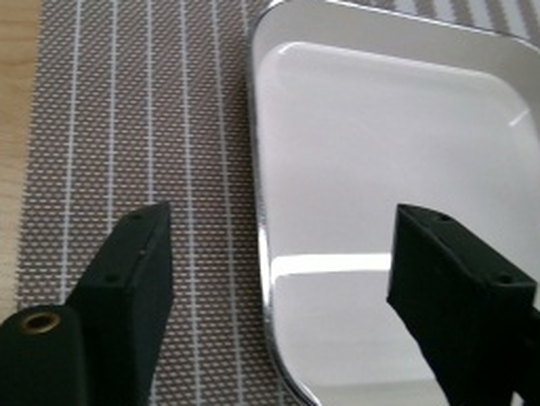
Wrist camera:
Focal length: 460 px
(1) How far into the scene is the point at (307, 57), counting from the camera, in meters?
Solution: That's 0.187 meters.
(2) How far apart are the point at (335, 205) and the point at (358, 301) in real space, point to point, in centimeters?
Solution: It's about 3.5 centimeters.
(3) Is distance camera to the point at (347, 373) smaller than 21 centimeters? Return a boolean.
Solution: True
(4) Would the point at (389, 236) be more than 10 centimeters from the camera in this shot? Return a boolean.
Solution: True
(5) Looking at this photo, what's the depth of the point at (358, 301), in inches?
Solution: Its depth is about 6.2 inches.
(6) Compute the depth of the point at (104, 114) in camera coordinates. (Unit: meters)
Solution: Its depth is about 0.151 meters.
